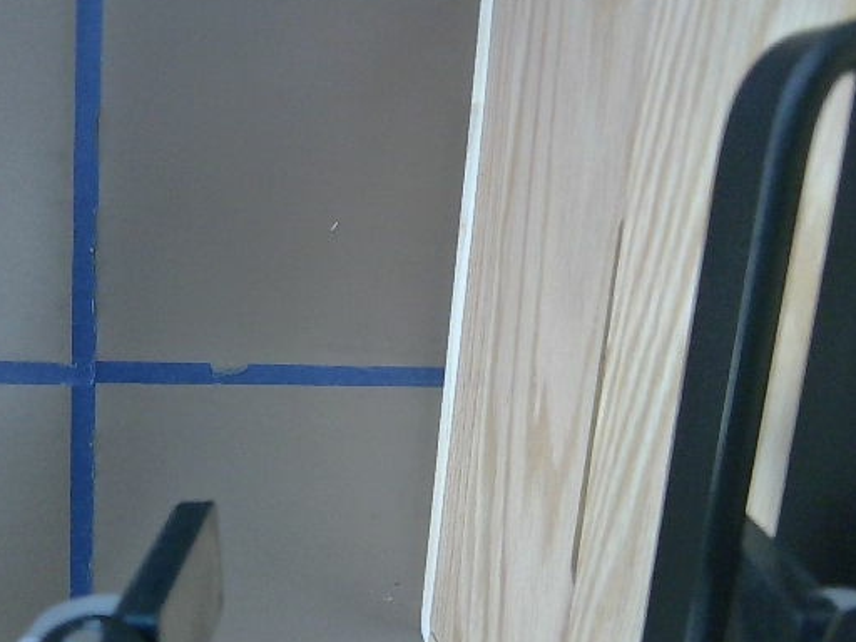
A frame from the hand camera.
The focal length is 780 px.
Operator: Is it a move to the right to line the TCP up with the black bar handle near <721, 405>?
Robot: yep
